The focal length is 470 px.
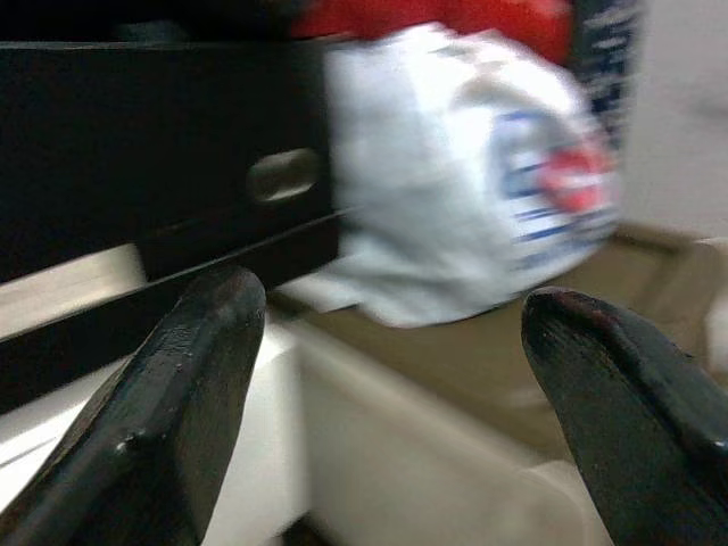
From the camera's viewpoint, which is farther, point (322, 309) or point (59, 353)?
point (322, 309)

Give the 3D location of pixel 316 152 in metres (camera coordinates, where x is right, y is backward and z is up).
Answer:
(-0.027, -0.250, 0.065)

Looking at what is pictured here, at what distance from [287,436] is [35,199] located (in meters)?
0.20

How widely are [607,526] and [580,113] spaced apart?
0.35 metres

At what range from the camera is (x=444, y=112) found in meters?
0.33

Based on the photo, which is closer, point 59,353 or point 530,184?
point 59,353

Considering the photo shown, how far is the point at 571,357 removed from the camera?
82 millimetres

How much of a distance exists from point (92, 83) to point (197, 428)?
14.9 cm

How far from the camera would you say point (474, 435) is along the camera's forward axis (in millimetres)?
252

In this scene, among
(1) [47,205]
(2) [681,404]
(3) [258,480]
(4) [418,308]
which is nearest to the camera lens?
(2) [681,404]

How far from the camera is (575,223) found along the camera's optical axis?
0.40 metres

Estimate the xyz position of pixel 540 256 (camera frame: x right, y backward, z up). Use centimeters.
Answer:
(15.0, -40.2, 1.6)

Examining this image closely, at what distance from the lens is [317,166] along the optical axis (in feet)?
0.83

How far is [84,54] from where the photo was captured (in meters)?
0.16

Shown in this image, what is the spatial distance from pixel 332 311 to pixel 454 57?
212 mm

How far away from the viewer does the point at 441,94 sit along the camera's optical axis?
333 mm

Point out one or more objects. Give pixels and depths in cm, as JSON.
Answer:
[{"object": "bag", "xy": [466, 193], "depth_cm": 33.2}]

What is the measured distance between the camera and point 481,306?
36.8cm
